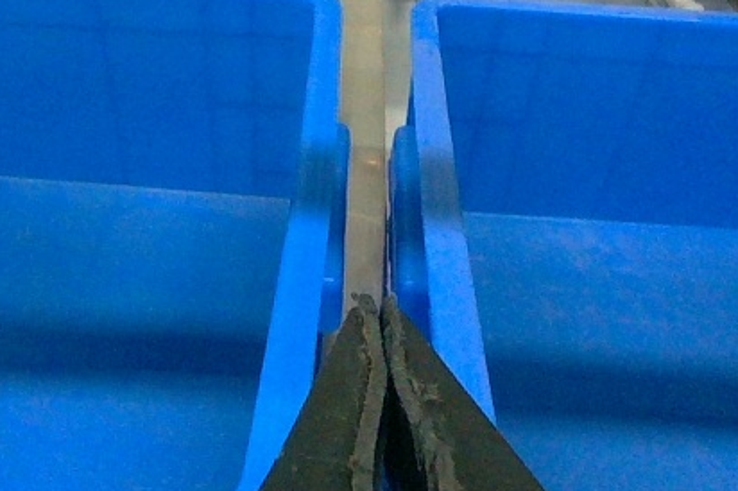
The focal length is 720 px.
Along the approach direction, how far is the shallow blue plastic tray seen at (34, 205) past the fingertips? About 33.8 cm along the axis.
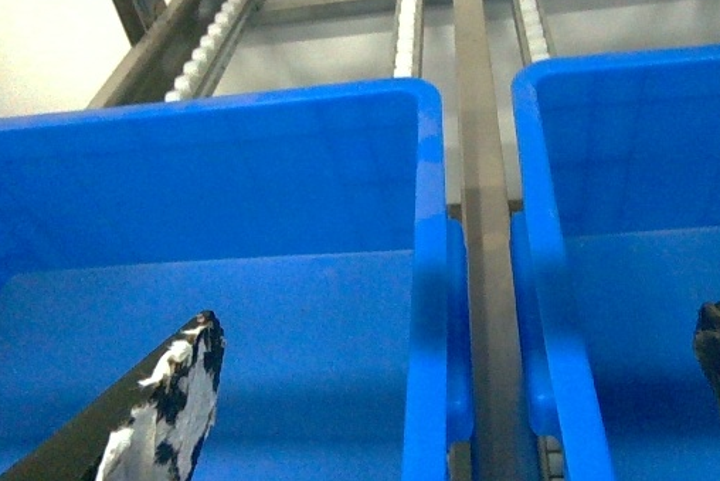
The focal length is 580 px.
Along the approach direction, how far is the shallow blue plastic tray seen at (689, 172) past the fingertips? About 28.1 cm along the axis.
